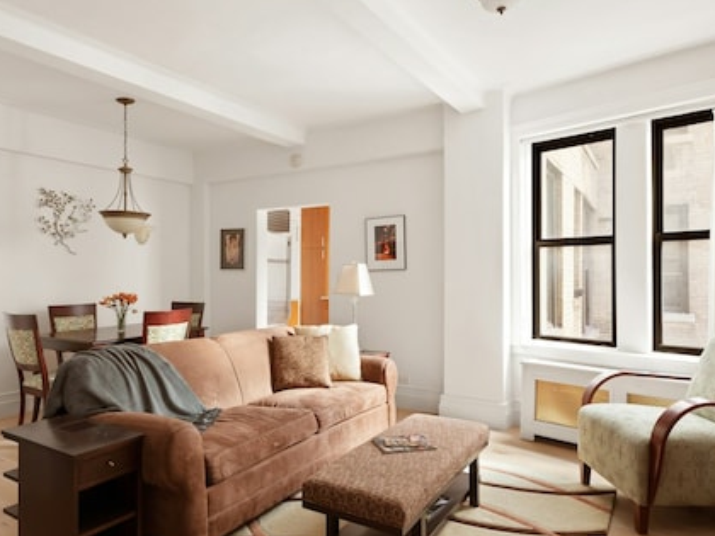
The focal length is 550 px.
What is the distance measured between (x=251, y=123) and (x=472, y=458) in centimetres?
357

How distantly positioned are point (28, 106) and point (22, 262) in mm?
1443

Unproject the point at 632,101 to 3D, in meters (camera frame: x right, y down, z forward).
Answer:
(1.97, -1.20, 4.09)

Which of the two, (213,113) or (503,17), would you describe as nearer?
(503,17)

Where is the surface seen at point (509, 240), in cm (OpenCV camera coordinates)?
(125, -23, 463)

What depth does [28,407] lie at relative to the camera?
486cm

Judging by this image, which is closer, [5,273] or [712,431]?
[712,431]

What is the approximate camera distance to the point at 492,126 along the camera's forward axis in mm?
4608

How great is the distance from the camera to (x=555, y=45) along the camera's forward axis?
147 inches

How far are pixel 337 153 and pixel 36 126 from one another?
2922 mm

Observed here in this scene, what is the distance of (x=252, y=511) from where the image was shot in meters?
2.70

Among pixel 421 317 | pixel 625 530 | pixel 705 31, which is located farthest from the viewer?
pixel 421 317

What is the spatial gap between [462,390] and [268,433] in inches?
94.0

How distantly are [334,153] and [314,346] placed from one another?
240 cm

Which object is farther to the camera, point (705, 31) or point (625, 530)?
point (705, 31)

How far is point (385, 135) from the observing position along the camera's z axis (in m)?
5.33

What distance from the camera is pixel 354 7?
282cm

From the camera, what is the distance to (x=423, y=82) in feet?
12.9

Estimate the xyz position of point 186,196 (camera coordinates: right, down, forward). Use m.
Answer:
(-2.15, -0.90, 6.68)

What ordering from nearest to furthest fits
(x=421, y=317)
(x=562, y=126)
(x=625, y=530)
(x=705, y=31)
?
(x=625, y=530) → (x=705, y=31) → (x=562, y=126) → (x=421, y=317)

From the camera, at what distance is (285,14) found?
322 centimetres

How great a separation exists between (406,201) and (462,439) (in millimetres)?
2896

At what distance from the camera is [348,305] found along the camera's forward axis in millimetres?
5656
